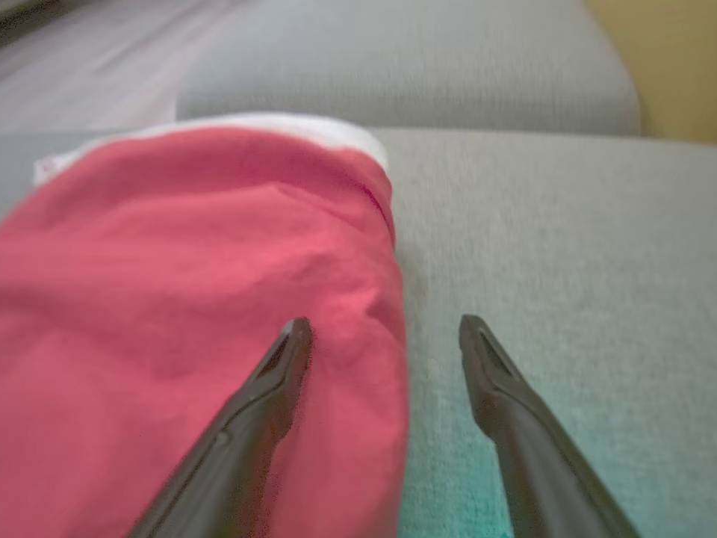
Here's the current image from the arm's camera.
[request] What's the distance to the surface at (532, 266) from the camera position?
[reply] Somewhere near 159 millimeters.
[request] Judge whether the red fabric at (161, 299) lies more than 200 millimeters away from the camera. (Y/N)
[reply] N
